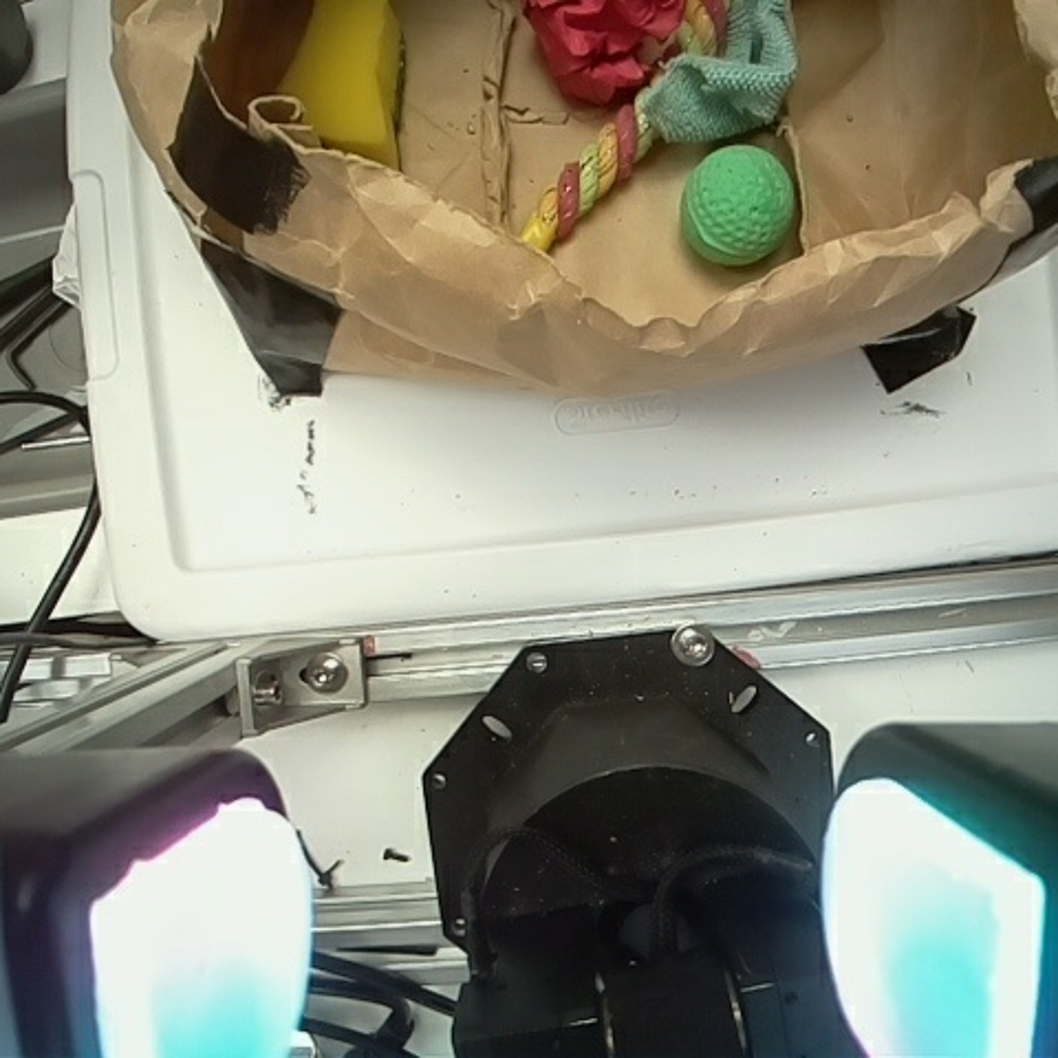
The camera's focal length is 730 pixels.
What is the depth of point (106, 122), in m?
0.28
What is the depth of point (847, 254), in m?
0.17
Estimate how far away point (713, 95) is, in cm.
24.8
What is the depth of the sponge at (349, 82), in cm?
25.8
